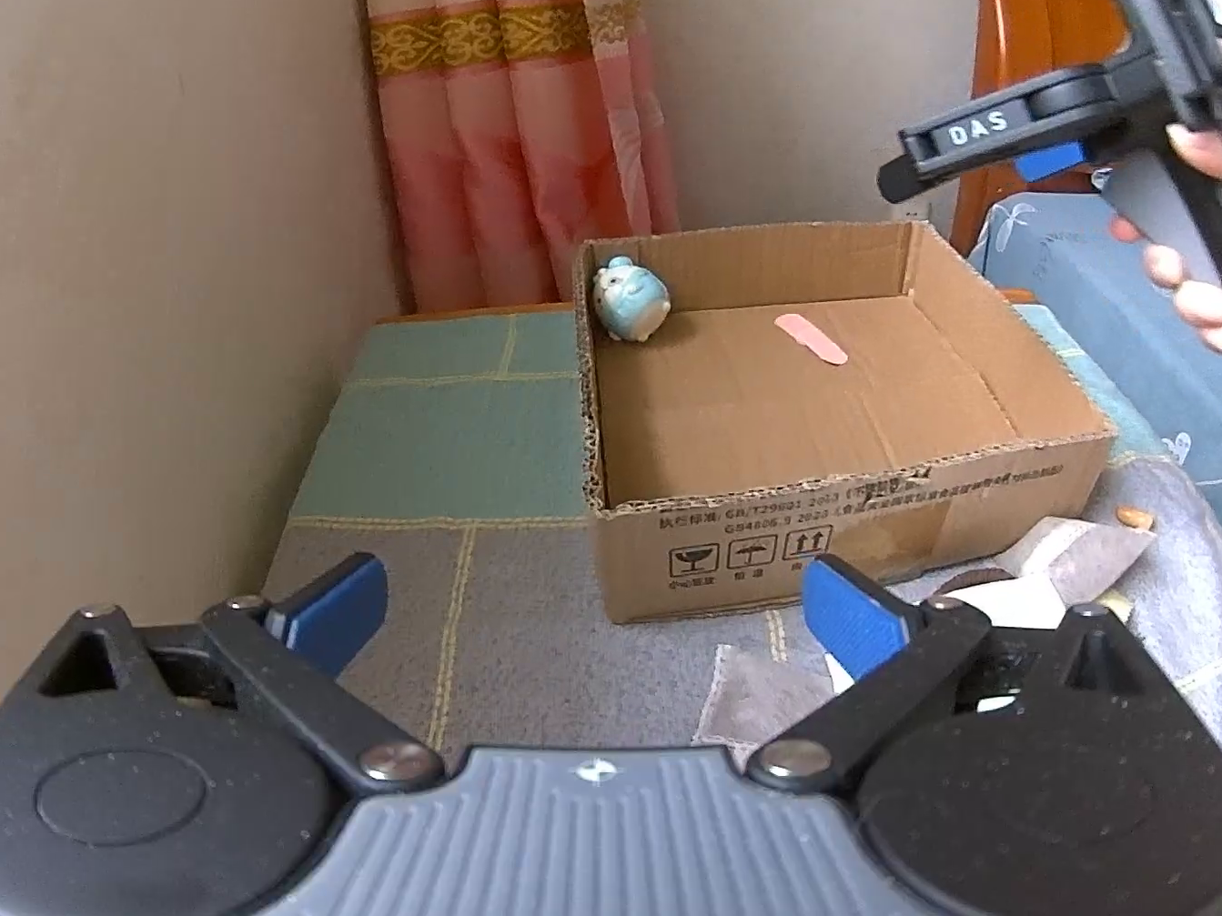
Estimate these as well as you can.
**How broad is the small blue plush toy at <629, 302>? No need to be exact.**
About 2 inches.

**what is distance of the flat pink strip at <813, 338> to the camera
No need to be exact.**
About 17 inches.

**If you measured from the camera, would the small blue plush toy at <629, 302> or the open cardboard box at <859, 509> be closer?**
The open cardboard box.

